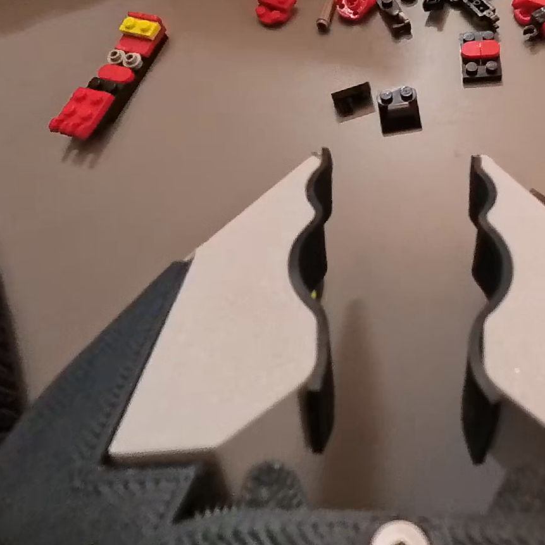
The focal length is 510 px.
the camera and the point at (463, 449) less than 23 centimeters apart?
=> yes
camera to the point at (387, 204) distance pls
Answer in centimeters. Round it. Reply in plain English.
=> It's about 18 centimeters away.
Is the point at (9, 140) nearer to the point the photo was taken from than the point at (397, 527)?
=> no
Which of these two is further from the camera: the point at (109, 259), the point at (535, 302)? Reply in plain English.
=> The point at (109, 259) is farther.
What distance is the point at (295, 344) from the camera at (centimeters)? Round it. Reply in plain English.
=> The point at (295, 344) sits about 8 centimeters away.
